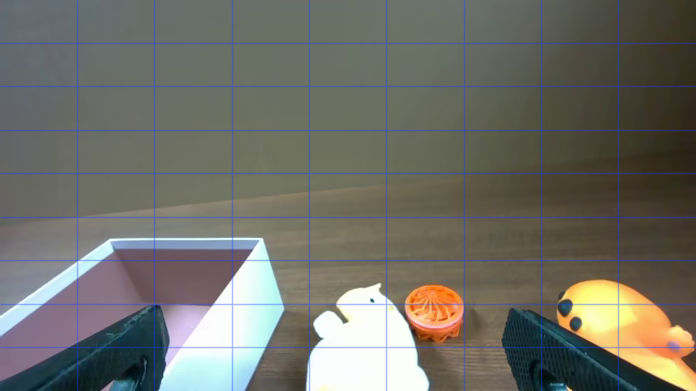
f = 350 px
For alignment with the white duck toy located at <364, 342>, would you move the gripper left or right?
Right
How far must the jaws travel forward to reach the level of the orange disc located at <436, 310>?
Approx. 6.8 inches
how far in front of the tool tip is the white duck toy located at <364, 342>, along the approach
Approx. 4.4 inches
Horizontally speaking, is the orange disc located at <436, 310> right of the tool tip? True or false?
True
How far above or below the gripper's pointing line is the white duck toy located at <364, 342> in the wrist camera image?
5.0 inches down
